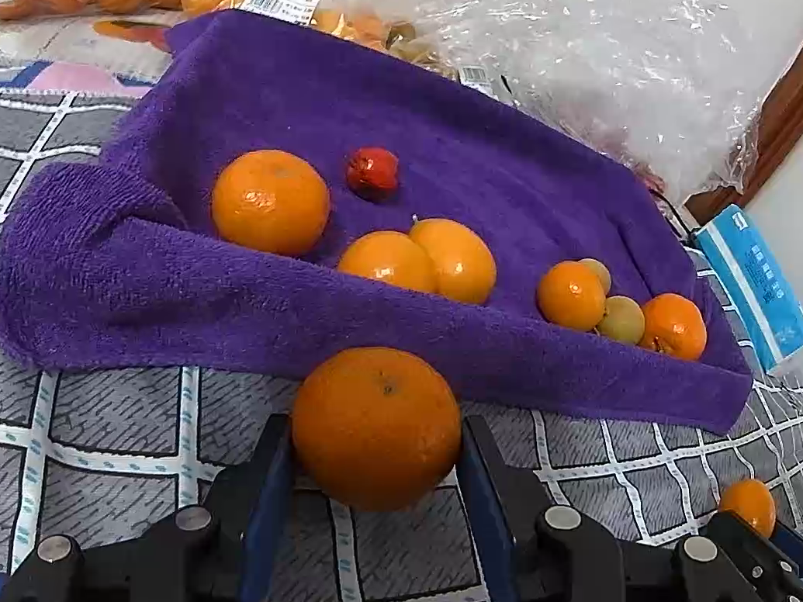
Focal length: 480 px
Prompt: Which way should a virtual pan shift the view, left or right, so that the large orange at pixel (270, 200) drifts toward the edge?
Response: right

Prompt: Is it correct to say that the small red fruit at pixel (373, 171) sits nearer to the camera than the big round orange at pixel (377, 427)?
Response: no

